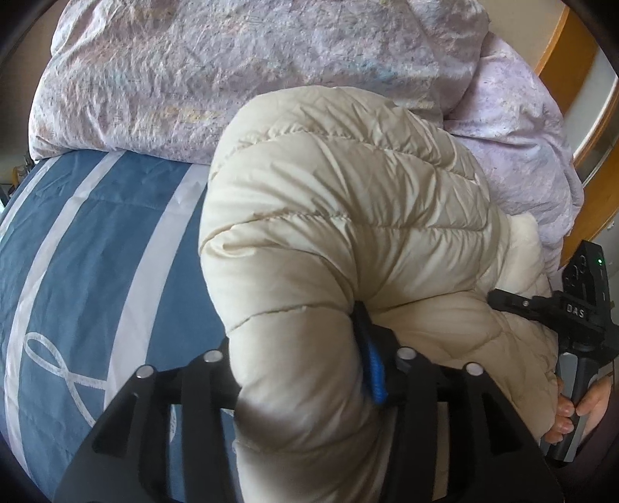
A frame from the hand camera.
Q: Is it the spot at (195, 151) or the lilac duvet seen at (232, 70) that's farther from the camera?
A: It's the spot at (195, 151).
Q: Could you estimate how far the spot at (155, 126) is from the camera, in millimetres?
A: About 186 mm.
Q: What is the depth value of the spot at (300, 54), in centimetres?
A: 17.3 cm or so.
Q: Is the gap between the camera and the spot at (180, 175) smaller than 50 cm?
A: Yes.
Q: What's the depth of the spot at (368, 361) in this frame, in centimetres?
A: Around 7.9 cm.
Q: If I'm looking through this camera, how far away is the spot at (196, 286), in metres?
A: I'd estimate 0.164 m.
